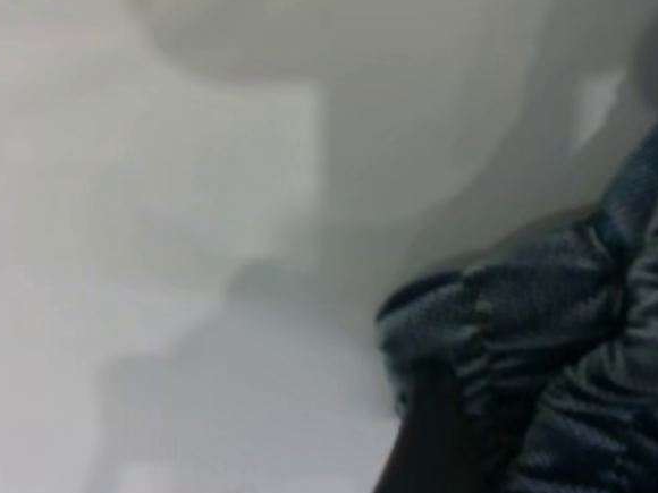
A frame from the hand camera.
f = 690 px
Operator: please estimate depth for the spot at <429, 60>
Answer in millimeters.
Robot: 135 millimeters
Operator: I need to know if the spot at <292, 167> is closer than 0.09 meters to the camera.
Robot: No
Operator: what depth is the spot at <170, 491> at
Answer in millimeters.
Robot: 162 millimeters
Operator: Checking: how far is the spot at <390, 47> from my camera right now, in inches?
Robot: 5 inches
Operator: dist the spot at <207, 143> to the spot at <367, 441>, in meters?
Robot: 0.08 meters
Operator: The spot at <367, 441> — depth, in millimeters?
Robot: 159 millimeters
